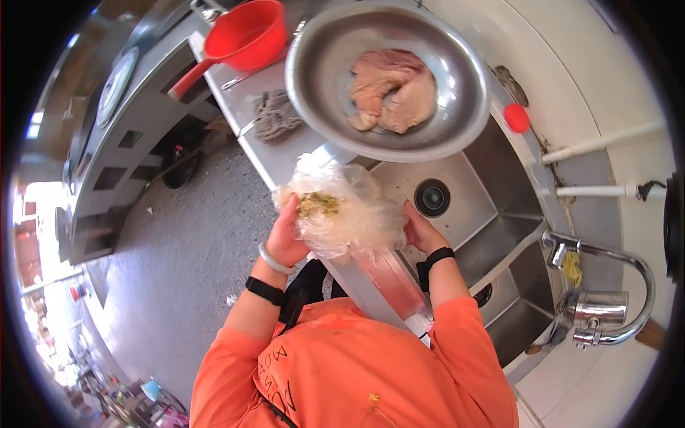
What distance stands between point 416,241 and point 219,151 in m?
1.178

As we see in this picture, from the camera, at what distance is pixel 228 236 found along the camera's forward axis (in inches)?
46.42

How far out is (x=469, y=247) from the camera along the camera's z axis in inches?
21.99

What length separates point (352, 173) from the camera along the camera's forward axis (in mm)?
374

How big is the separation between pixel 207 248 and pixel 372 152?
1354 mm

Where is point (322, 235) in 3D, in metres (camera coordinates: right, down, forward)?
(-0.038, 0.012, 0.322)

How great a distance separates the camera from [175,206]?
1222 mm

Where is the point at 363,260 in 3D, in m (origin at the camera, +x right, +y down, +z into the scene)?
(0.027, 0.062, 0.407)

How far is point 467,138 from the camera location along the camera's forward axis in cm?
28.2

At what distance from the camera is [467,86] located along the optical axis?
0.965ft

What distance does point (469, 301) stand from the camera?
0.306 m

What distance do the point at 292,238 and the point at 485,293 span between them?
0.667 m

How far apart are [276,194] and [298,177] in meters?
0.045

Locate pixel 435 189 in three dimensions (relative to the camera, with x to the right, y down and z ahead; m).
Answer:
(0.249, -0.109, 0.588)

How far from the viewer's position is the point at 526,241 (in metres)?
0.391

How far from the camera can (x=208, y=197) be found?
45.58 inches
